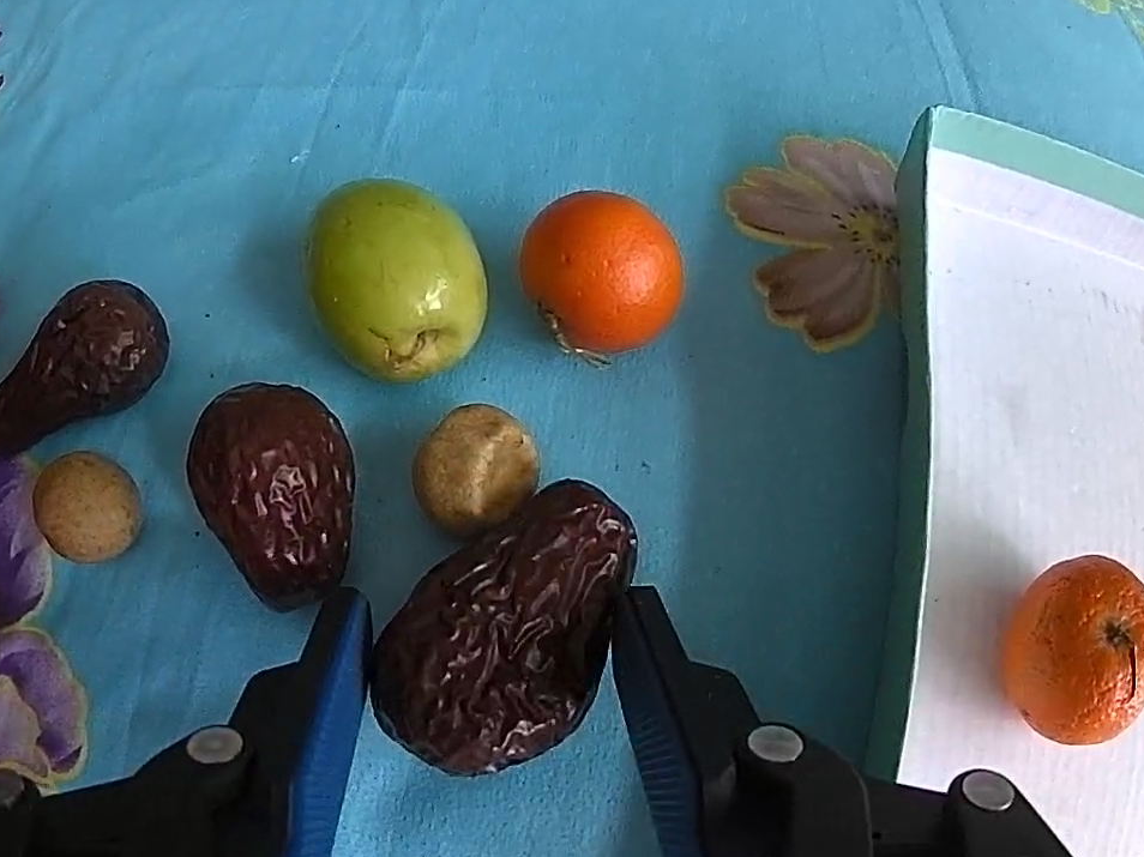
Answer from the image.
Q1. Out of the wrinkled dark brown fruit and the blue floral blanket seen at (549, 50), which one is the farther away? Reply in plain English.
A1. The blue floral blanket, it's more distant.

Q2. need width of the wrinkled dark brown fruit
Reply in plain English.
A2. Looks like 0.035 m.

